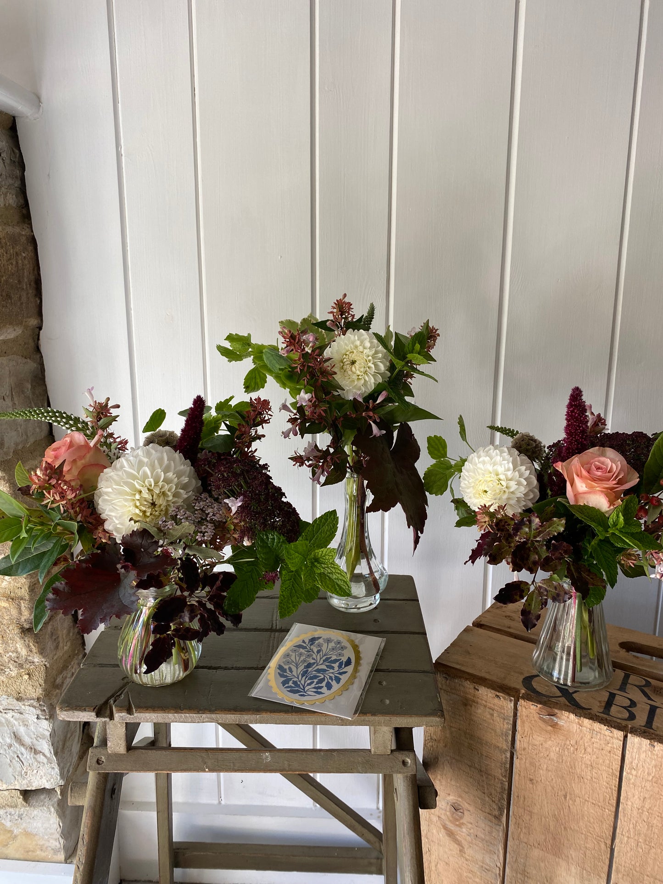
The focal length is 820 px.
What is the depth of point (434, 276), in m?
0.967
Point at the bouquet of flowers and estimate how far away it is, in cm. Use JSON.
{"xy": [350, 408], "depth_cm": 75.8}
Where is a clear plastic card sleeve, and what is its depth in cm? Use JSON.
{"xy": [321, 671], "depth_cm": 77.3}
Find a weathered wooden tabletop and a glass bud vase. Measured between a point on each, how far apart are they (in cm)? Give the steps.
Weathered wooden tabletop: at (251, 654), depth ≈ 81.4 cm
Glass bud vase: at (359, 553), depth ≈ 87.3 cm
Gap across the image ≈ 14.3 cm
Depth gap = 87.3 - 81.4 = 5.9 cm
Total distance = √(gap across the image² + depth gap²) = √(14.3² + 5.9²) = 15.5 cm
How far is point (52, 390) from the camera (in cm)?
104.6
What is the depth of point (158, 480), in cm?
66.8
